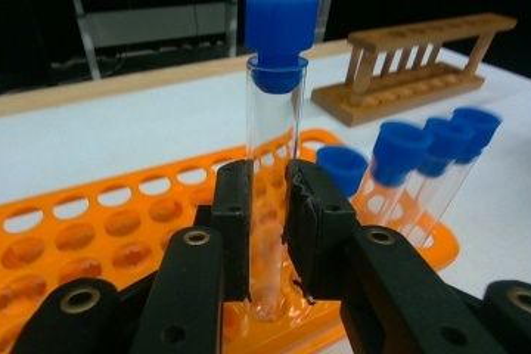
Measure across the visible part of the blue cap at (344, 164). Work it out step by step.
True size ≈ 1.4 cm
Edges: (327, 146), (359, 181)
Size in the image = √((359 − 327)² + (181 − 146)²) = 47 px
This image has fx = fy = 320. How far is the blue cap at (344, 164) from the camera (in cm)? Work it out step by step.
Depth = focal length × true size ÷ size in the image = 320 × 1.4 ÷ 47 = 9.5 cm
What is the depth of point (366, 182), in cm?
11.9
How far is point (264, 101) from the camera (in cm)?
6.6
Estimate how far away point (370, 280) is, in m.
0.062
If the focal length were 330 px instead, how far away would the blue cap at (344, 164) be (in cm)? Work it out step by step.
Depth = focal length × true size ÷ size in the image = 330 × 1.4 ÷ 47 = 9.8 cm
